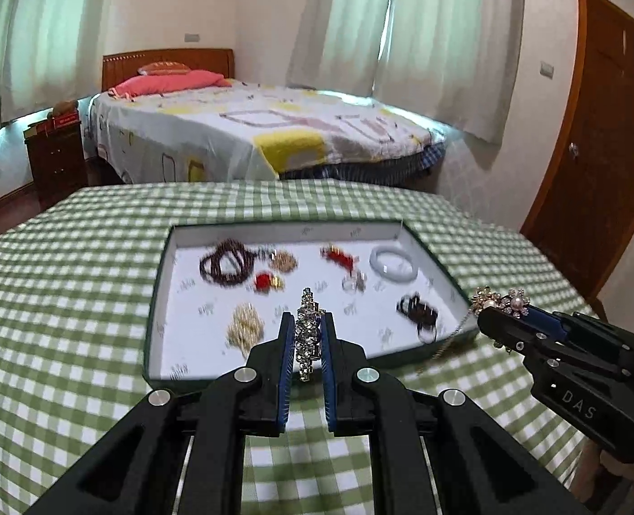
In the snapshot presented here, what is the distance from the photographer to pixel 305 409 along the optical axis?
0.20 meters

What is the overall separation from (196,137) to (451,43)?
152.7cm

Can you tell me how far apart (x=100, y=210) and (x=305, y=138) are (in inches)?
19.03

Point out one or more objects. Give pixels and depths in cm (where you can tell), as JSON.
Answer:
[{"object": "slim rhinestone clip", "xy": [308, 331], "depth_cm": 11.9}, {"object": "tray", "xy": [152, 318], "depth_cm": 20.6}, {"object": "checked worktop", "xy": [59, 304]}]

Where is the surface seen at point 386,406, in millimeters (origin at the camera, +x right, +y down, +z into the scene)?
(18, 39, 64)

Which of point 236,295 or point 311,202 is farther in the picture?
point 311,202

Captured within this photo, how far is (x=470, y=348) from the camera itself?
10.59 inches

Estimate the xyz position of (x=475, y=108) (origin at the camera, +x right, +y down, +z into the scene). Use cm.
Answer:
(93.1, -85.6, 125.1)

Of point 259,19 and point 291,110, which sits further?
point 259,19

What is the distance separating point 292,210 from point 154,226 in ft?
0.70

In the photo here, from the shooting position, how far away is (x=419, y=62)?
4.270 feet

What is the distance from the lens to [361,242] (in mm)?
400

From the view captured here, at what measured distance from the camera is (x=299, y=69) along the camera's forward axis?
1.81 m

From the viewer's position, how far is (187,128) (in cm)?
64.7

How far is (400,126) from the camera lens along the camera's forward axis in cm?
127.3

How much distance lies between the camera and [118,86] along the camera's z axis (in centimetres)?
137.6

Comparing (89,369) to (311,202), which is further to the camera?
(311,202)

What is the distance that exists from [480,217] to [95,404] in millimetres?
1939
